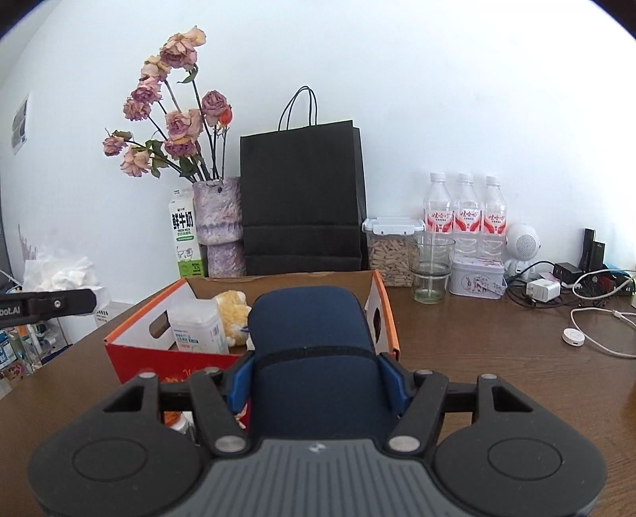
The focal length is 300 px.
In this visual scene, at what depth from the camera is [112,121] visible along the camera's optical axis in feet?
2.445

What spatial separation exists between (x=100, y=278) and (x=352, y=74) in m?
1.204

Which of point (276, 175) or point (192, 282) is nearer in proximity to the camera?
point (192, 282)

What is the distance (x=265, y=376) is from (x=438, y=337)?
0.340 meters

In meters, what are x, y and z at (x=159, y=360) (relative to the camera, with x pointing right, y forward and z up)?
(-0.168, 0.272, -0.077)

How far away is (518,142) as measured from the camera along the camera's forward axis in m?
0.489

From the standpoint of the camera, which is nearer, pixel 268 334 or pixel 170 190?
pixel 268 334

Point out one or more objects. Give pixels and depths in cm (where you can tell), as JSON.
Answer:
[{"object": "milk carton", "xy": [184, 238], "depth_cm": 69.0}, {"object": "white plastic tub", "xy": [197, 327], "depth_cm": 32.0}, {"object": "black paper bag", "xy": [301, 198], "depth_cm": 56.6}, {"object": "tissue", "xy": [59, 273]}, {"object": "glass", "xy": [429, 271]}, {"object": "seed container", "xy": [392, 250], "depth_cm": 55.3}]

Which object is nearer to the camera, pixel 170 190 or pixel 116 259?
pixel 170 190

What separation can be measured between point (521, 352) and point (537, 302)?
0.647 ft

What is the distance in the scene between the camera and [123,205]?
847mm

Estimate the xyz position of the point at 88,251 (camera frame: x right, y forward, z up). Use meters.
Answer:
(-1.000, 0.989, 0.156)

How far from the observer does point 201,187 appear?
1.960 feet

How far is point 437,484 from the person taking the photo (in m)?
0.043

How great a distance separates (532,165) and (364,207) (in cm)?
41.3

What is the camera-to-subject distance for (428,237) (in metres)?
0.520

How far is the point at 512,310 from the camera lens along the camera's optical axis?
0.441m

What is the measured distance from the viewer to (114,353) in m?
0.281
